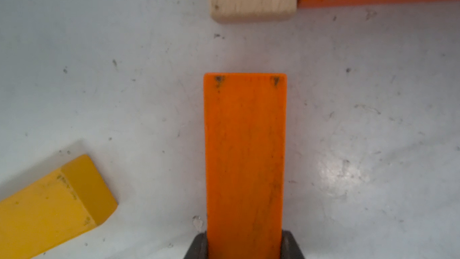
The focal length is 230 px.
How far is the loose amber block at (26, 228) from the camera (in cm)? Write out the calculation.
Actual span ≈ 2.8 cm
Edge pixels: (8, 197), (41, 253)
Span in pixels = sqrt((41 - 8)^2 + (253 - 197)^2) = 65 px
Depth = focal length * actual span / span in pixels = 230 * 2.8 / 65 = 9.9 cm
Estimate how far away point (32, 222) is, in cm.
9.8
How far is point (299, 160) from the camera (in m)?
0.096
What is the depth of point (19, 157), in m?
0.107
